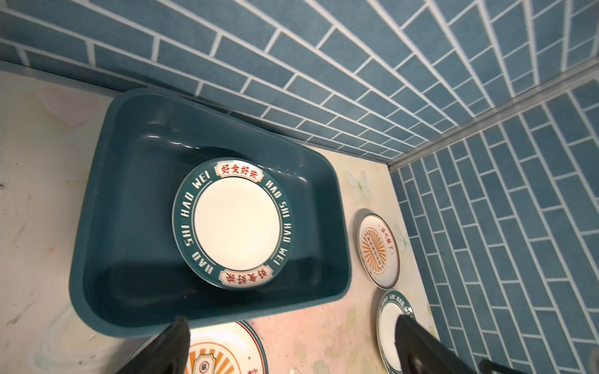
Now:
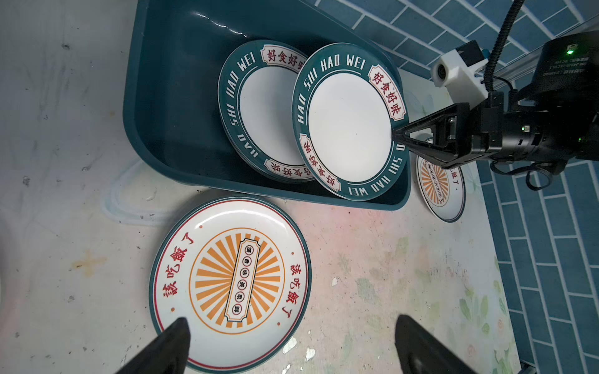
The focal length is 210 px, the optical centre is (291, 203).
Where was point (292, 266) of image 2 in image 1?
[249, 372]
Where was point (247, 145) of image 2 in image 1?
[202, 262]
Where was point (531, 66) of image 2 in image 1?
[432, 149]
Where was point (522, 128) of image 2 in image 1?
moved
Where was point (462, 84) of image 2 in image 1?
moved
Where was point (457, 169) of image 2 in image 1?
[390, 235]
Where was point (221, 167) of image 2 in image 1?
[174, 282]
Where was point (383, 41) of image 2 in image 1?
[322, 134]
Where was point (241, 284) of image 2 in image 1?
out of view
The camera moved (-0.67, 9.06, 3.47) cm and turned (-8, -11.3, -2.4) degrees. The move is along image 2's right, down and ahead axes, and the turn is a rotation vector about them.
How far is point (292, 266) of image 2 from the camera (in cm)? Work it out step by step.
Same point in image 1: (249, 372)
Lens distortion: small, but non-square pixels can throw off triangulation
Depth by eye ≈ 28.2 cm
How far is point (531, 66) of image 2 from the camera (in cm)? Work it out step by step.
Same point in image 1: (432, 149)
Lens distortion: small, but non-square pixels can throw off triangulation
Depth by eye ≈ 54.2 cm
